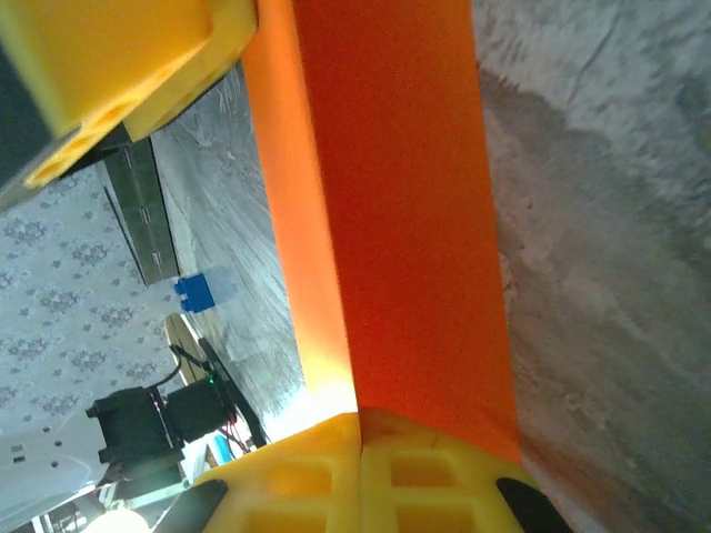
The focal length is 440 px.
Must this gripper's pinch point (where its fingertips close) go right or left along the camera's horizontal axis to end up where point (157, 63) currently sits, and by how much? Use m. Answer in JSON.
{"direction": "left", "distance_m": 0.041}

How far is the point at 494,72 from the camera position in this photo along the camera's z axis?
0.06 metres

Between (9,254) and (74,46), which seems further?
(9,254)

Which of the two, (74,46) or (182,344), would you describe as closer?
(74,46)

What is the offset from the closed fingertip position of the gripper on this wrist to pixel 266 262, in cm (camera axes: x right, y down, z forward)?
(-4.3, -3.7, 10.7)

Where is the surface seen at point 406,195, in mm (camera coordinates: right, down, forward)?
(8, -12, 75)

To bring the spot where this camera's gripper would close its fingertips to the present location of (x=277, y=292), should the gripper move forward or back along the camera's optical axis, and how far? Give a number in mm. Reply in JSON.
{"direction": "forward", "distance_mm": 108}

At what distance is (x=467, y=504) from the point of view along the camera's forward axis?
5.8cm

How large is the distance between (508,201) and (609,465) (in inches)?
1.83

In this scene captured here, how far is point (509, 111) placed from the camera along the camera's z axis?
64 millimetres

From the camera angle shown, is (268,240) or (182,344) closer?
(268,240)

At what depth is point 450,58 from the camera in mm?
67

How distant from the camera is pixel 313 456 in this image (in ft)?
0.23

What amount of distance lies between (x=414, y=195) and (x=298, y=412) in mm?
210

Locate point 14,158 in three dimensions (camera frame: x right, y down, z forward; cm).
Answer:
(-6.8, -2.2, 8.5)

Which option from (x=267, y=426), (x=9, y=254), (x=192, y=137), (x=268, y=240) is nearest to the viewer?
(x=268, y=240)

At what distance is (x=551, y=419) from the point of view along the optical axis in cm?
7.8

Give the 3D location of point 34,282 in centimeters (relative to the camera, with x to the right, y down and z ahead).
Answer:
(-47.8, 2.3, 63.8)

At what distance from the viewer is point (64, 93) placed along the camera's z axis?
0.259 feet

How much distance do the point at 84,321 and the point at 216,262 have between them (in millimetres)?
516

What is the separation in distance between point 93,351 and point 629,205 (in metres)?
0.82

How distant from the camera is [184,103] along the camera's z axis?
14.0cm

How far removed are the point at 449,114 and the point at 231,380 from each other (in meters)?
0.47

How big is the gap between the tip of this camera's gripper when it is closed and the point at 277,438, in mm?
295

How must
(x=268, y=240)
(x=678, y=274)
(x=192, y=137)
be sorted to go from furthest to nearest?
(x=192, y=137)
(x=268, y=240)
(x=678, y=274)

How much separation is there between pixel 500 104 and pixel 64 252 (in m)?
0.74

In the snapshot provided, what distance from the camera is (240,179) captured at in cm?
18.9
